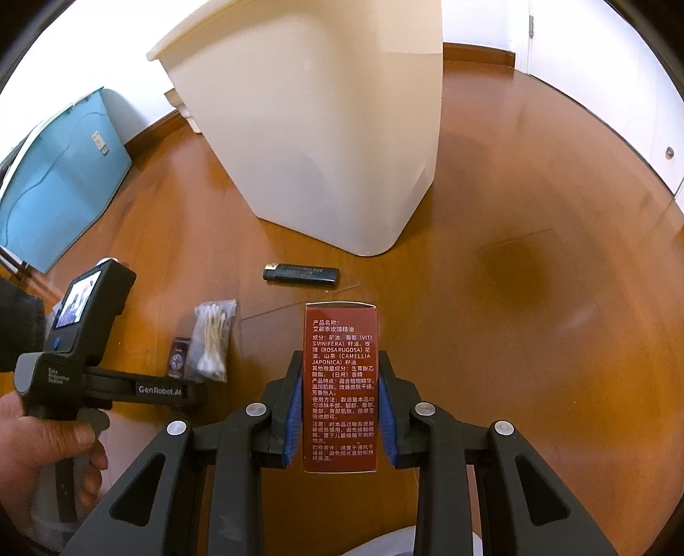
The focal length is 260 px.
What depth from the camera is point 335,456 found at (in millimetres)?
87

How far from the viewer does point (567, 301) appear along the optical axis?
0.18 metres

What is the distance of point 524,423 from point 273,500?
0.20 meters

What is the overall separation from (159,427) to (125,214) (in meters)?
0.48

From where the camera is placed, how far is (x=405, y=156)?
18.1cm

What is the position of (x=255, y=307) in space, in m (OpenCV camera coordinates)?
(-0.078, 0.015, 0.237)

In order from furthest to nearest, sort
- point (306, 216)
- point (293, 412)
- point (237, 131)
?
1. point (306, 216)
2. point (237, 131)
3. point (293, 412)

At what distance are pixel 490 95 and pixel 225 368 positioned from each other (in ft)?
2.57

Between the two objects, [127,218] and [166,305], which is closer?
[166,305]

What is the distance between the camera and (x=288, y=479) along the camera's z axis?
0.16 meters

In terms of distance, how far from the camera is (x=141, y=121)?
616 mm

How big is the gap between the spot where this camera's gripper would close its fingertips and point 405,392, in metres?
0.05

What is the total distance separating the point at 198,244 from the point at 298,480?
11.32 inches

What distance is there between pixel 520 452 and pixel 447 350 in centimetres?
13.9

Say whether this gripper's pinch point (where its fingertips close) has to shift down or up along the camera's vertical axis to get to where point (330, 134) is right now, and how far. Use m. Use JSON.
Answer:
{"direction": "up", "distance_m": 0.129}

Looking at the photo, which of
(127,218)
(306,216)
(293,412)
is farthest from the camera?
(127,218)

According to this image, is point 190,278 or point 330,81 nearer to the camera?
point 330,81

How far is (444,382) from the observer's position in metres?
0.17

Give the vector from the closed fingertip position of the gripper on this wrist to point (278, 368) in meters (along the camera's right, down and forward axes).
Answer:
(-0.050, 0.026, 0.074)

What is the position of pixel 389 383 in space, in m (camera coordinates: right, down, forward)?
(0.019, 0.035, 0.094)

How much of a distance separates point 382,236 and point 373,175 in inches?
2.61

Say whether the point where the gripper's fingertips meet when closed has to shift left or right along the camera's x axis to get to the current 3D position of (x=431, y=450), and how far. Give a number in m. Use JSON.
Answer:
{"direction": "right", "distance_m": 0.024}

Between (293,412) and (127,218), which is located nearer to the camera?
(293,412)

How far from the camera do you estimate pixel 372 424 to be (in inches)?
3.65

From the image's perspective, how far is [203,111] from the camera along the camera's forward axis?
163 millimetres

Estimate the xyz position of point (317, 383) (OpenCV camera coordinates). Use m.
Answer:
(-0.009, 0.036, 0.098)

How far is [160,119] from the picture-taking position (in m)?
0.66
